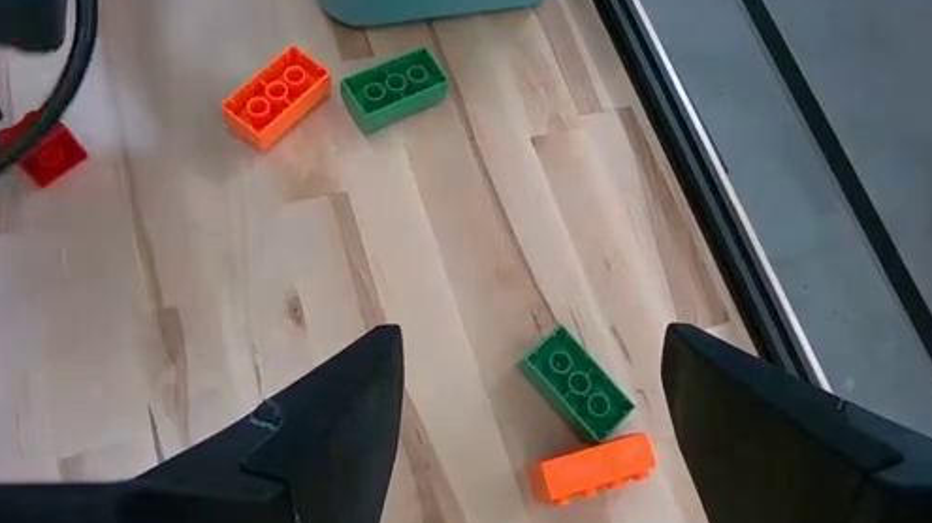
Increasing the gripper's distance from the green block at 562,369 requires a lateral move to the left.
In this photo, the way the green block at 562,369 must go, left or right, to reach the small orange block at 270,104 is left.
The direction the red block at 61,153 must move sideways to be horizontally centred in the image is right.
